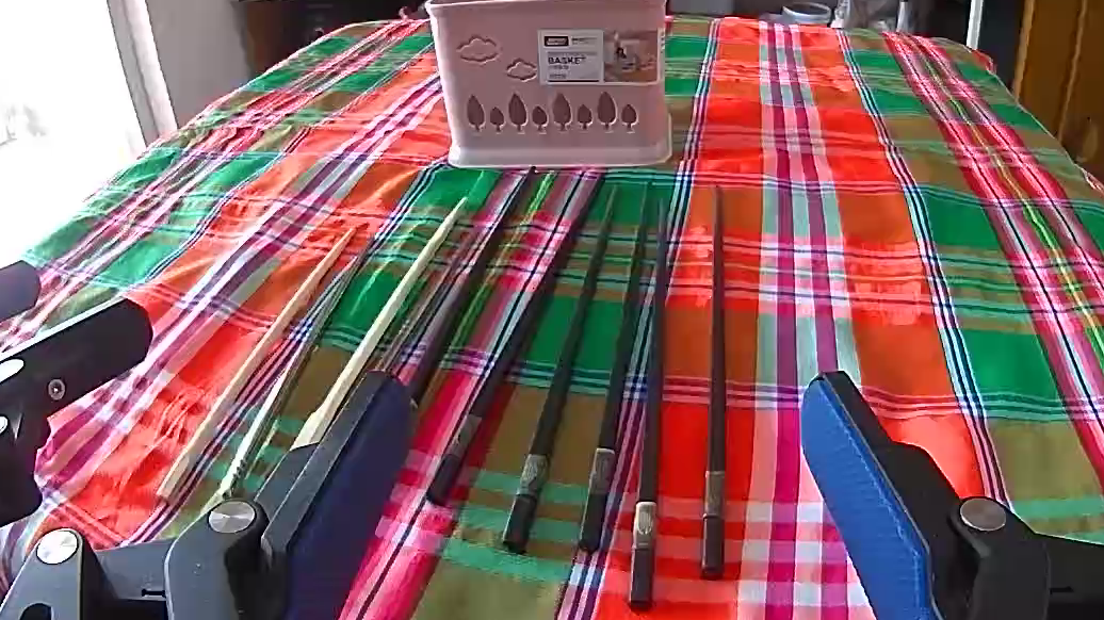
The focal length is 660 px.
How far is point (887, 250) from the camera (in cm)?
31.8
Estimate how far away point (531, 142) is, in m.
0.416
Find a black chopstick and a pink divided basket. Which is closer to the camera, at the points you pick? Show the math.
Black chopstick: at (537, 463), depth ≈ 21.6 cm
Pink divided basket: at (549, 26), depth ≈ 37.4 cm
Compare the depths: 21.6 < 37.4
Closer to the camera: black chopstick
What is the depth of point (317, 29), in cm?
155.7
